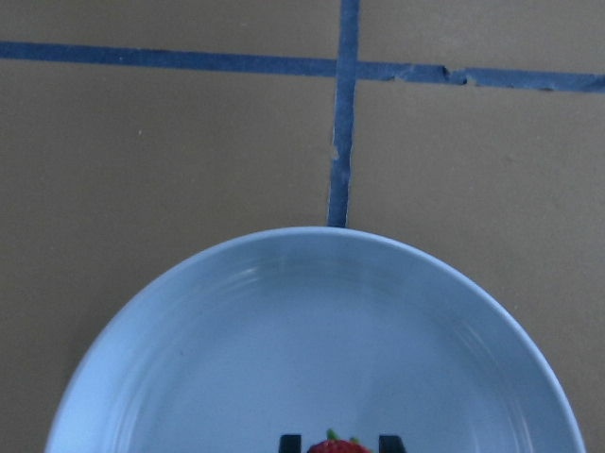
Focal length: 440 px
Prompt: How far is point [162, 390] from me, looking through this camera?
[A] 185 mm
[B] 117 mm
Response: [A]

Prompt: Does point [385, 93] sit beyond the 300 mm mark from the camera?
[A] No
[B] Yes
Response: [A]

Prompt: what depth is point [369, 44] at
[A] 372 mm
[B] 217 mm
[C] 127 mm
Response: [B]

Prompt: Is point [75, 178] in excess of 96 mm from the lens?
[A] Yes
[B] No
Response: [A]

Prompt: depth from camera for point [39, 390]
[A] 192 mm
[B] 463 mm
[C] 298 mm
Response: [A]

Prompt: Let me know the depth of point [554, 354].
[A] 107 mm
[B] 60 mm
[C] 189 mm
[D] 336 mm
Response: [C]

